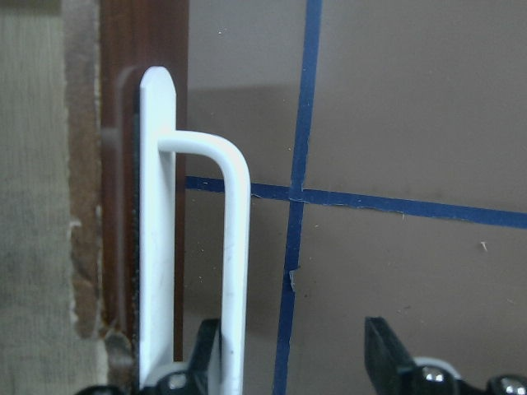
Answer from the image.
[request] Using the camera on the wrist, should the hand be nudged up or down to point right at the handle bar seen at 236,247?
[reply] up
